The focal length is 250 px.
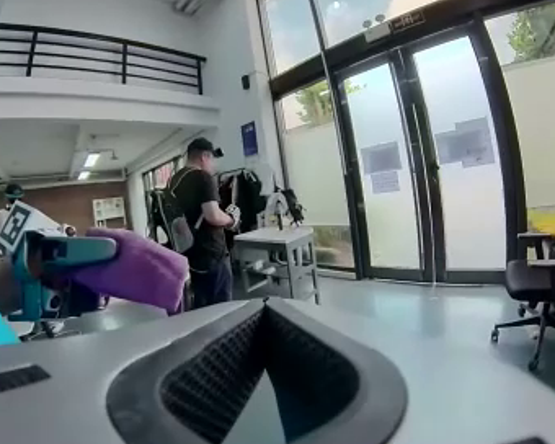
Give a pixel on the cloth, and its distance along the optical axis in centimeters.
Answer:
(136, 268), 26.8 centimeters

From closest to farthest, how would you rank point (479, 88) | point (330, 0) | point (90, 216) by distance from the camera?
point (479, 88) < point (330, 0) < point (90, 216)

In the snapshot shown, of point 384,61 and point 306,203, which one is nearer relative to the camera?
point 384,61

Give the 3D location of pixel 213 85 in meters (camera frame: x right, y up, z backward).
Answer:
(-1.084, 2.273, -3.646)

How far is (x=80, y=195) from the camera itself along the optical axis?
5.812 m

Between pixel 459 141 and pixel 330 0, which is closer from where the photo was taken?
pixel 459 141

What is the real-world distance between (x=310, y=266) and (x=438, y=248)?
1311 millimetres

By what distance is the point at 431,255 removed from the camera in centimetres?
235.3

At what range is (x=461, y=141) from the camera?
195.5 cm

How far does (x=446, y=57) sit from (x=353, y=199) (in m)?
1.802

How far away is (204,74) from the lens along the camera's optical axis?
147.55 inches

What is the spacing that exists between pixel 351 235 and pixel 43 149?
229.87 inches

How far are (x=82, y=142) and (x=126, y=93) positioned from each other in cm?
170.3

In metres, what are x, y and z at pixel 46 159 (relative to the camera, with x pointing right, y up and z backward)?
(-5.321, 1.233, -4.227)

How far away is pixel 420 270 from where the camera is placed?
2.462 meters

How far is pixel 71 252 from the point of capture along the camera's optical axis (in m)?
0.233

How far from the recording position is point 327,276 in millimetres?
3217

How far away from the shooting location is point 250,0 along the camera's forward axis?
2.928m
